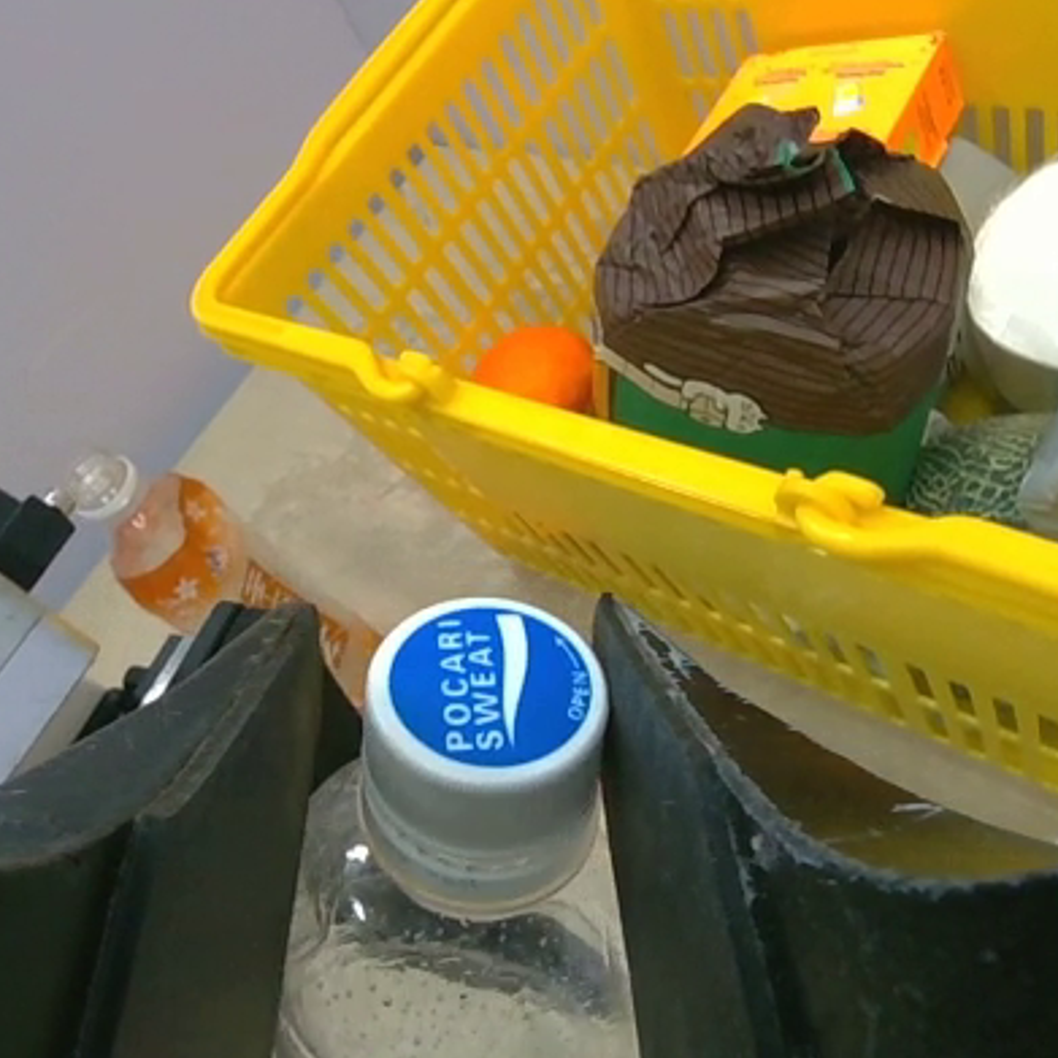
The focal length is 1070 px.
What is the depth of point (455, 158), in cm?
52.3
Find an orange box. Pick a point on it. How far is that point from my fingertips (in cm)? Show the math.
Where the fingertips would meet: pixel (449, 623), depth: about 14.9 cm
Orange box: pixel (891, 87), depth: about 46.5 cm
Ahead = object depth - fingertip depth = 46.5 - 14.9 = 31.6 cm
Right of the fingertips: about 19.1 cm
Down from the fingertips: about -19.7 cm
Straight-line distance = sqrt(ahead^2 + right^2 + down^2) = sqrt(31.6^2 + 19.1^2 + (-19.7)^2) = 41.9 cm
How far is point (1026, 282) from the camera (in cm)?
42.3
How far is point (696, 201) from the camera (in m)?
0.321
